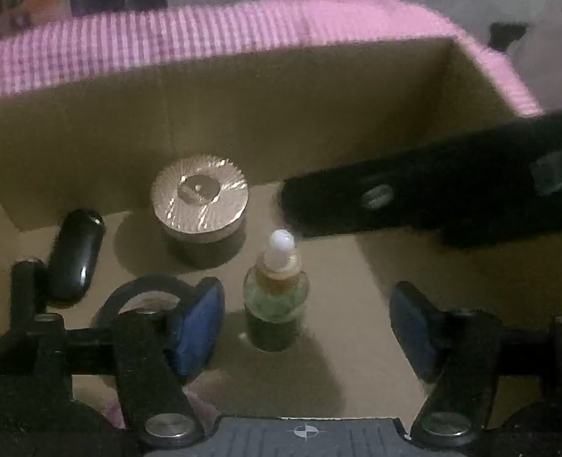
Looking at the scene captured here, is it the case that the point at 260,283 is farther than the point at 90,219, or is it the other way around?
the point at 90,219

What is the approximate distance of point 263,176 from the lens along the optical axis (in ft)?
1.031

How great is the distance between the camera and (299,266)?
19.6cm

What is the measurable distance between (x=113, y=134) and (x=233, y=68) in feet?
0.253

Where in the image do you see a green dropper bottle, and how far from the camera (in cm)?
(274, 300), 20.3 cm

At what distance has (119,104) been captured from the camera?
234 millimetres

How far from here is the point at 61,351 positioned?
8.7 centimetres

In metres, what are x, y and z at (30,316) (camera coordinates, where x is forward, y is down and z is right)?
(0.236, 0.052, -0.142)

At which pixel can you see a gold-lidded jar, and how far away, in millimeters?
(200,206), 254 millimeters

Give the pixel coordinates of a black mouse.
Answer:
[76, 256]

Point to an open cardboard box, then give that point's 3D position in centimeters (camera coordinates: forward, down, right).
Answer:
(195, 106), at (25.1, -6.7, -4.8)

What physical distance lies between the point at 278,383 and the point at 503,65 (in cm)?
39.2

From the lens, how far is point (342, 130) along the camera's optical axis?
0.987ft

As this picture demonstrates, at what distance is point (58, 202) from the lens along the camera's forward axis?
0.898 ft

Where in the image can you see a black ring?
[129, 293]

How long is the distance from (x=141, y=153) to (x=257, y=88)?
0.258ft

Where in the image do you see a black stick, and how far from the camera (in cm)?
(23,290), 24.2 cm

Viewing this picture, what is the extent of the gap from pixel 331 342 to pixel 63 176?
0.605ft

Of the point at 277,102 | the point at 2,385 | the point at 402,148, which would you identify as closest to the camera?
the point at 2,385

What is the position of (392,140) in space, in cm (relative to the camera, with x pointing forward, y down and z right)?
(32.0, -6.1, 7.9)

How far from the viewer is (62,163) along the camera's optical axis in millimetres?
251

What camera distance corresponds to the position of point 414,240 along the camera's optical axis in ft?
0.989

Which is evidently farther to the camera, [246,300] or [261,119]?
[261,119]
